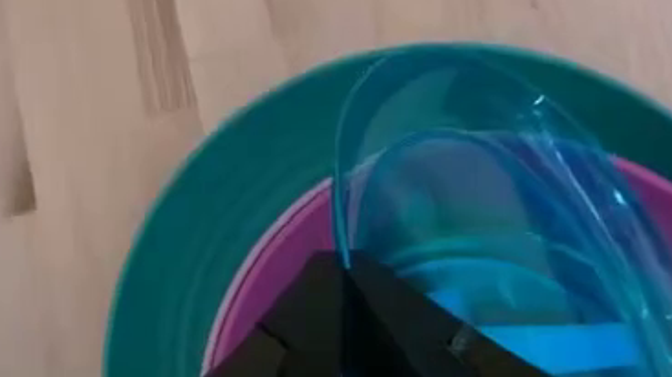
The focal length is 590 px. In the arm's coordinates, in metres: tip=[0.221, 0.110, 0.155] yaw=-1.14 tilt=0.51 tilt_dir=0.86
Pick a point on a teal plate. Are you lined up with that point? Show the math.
Teal plate: pixel (262, 160)
Spot straight below the gripper: (385, 248)
Error right in the image ≈ -0.043 m
Error up in the image ≈ 0.035 m
Image right, in the arm's axes = (cos(yaw), sin(yaw)) = (cos(-1.14), sin(-1.14)) = (0.418, -0.909)
Image up, in the arm's axes = (-sin(yaw), cos(yaw)) = (0.909, 0.418)
Move = error right * image right + error up * image up = -0.043 * (0.418, -0.909) + 0.035 * (0.909, 0.418) = (0.014, 0.054) m
New position = tip + move = (0.221, 0.110) + (0.014, 0.054) = (0.235, 0.164) m
Length of the move = sqrt(0.014^2 + 0.054^2) = 0.056 m
Lined up (within 0.02 m)? 0.056 >= 0.02, so no
